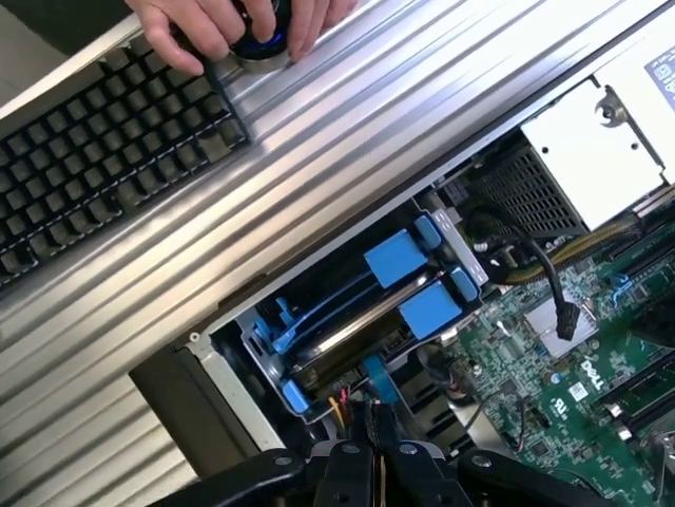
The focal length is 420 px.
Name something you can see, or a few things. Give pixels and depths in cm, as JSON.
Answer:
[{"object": "keyboard", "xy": [105, 148], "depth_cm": 34.3}, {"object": "disk", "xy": [353, 327], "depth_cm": 22.1}, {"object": "table", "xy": [348, 137], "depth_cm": 37.3}]

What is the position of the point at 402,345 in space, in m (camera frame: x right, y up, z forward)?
(0.035, -0.047, 0.224)

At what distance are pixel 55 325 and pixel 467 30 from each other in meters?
0.463

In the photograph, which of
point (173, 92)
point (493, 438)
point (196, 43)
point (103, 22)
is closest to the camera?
point (196, 43)

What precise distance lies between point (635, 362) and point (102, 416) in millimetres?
474

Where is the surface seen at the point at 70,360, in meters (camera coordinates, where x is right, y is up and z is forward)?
(-0.246, -0.095, 0.380)

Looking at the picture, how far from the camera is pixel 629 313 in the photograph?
1.133 ft

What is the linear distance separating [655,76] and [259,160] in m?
0.285

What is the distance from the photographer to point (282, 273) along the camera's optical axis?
20.1 cm

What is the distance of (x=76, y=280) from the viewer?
0.378m

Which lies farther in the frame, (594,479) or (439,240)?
(594,479)

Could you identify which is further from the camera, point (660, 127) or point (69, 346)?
point (69, 346)

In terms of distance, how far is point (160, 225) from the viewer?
37.7 centimetres

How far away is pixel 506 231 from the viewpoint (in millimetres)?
298

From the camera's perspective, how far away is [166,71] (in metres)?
0.345

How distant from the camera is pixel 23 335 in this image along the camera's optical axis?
379 millimetres

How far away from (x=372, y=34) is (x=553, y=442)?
38.9 centimetres

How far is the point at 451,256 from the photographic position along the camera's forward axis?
0.218 meters
